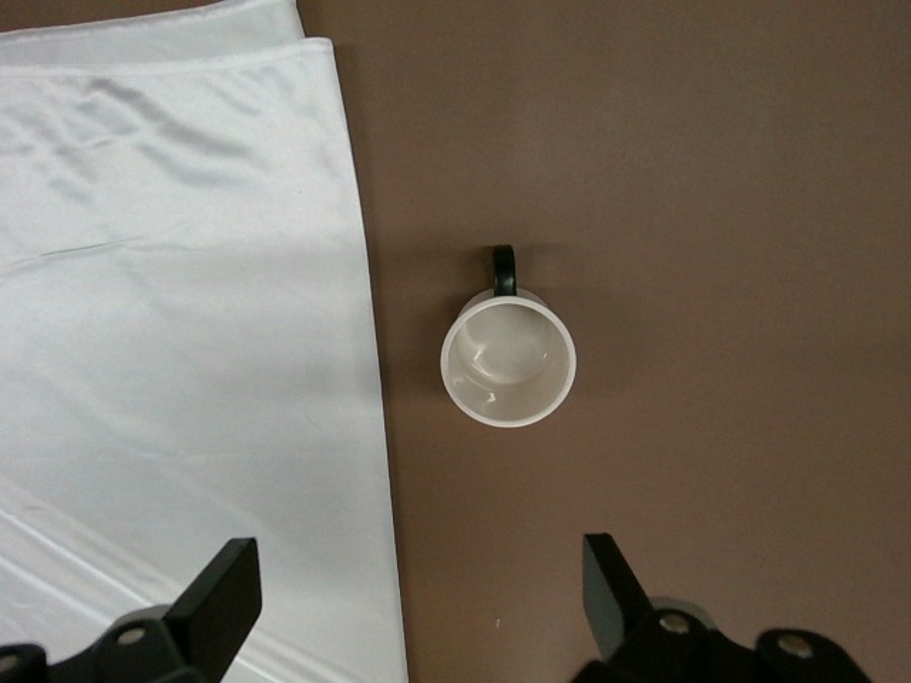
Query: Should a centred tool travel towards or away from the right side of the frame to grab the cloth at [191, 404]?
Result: away from
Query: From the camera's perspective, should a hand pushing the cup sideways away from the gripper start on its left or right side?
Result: left
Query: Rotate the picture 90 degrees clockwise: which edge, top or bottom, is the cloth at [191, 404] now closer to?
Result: top
